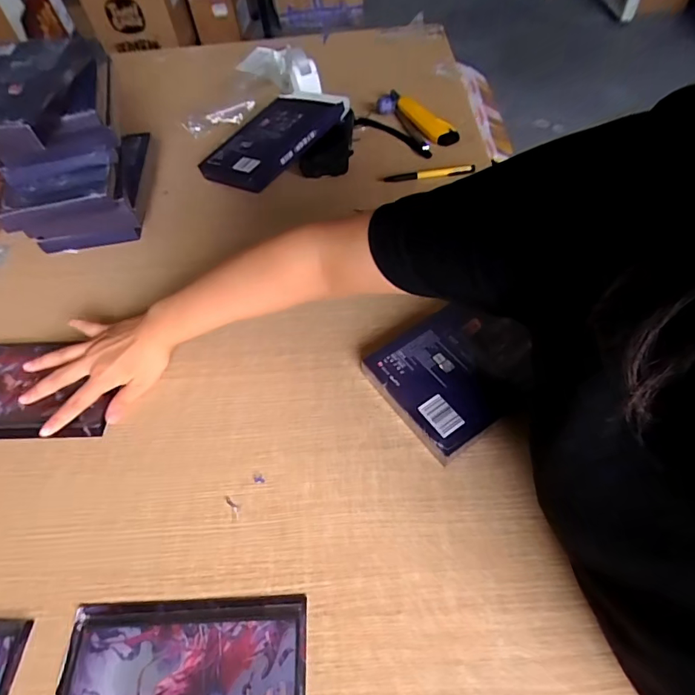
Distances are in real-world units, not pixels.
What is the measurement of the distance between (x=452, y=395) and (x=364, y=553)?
16.5 centimetres

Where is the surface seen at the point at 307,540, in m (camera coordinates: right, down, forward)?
(-0.035, 0.169, 0.384)

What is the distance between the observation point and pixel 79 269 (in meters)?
0.592

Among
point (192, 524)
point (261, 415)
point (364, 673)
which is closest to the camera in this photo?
point (364, 673)

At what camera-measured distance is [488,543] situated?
0.374 metres

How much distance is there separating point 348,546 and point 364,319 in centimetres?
24.8

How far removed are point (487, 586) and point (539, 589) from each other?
41 mm

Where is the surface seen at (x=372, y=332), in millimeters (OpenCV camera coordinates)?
(28, -17, 507)

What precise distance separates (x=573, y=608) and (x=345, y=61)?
3.626 ft

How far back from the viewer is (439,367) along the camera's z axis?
1.463ft

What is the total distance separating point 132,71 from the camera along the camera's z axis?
1.008 meters

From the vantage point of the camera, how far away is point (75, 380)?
0.464 metres

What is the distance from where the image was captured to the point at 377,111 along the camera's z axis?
762 mm

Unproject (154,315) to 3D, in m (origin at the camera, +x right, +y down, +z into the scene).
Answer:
(-0.192, -0.032, 0.439)

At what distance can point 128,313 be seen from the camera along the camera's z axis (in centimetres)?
57.2

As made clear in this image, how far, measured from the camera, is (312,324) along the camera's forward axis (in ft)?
1.698

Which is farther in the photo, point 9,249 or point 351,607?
point 9,249

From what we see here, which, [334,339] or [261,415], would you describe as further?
[334,339]

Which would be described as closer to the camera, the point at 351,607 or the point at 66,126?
the point at 351,607

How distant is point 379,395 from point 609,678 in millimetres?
285

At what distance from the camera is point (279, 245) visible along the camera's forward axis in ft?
1.227

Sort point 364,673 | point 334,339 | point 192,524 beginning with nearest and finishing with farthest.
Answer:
point 364,673 < point 192,524 < point 334,339

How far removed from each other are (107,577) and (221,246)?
0.418 m
